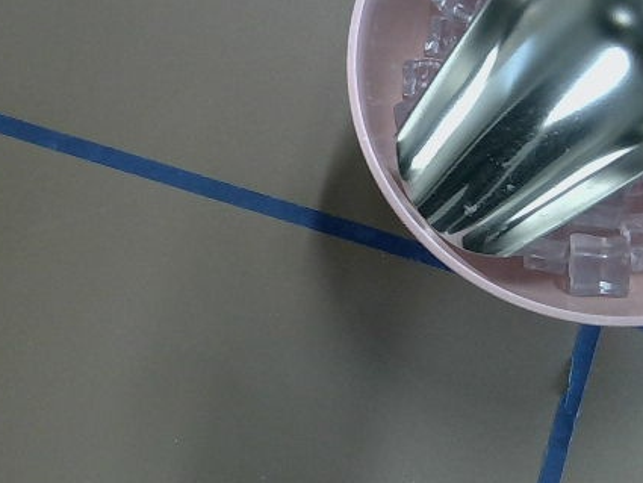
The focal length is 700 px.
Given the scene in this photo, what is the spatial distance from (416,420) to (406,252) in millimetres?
84

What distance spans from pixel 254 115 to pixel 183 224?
6.8 cm

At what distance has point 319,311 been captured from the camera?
355 millimetres

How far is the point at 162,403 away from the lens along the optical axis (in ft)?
1.170

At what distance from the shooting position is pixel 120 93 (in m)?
0.377

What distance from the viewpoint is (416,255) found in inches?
14.00

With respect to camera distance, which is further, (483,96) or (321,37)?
(321,37)

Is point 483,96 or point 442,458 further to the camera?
point 442,458

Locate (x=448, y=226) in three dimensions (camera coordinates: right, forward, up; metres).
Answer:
(0.055, 0.299, 0.007)

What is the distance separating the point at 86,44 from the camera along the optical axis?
15.03 inches

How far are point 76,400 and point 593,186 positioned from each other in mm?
267

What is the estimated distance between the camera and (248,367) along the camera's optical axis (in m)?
0.355

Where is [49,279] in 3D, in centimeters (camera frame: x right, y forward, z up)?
(-13.9, 36.8, -1.9)

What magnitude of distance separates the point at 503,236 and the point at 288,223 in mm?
119

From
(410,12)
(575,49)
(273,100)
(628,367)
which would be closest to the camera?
(575,49)

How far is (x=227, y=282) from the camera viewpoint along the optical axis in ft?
1.184

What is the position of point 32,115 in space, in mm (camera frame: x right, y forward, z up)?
(-152, 379, 67)

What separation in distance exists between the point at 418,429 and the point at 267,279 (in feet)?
0.348

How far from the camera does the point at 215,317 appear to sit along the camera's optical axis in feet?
1.179

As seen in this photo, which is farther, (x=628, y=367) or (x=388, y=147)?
(x=628, y=367)

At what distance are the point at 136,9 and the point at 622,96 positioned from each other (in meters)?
0.254

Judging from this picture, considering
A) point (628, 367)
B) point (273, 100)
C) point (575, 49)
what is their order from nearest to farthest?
1. point (575, 49)
2. point (628, 367)
3. point (273, 100)

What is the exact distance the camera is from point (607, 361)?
13.39 inches
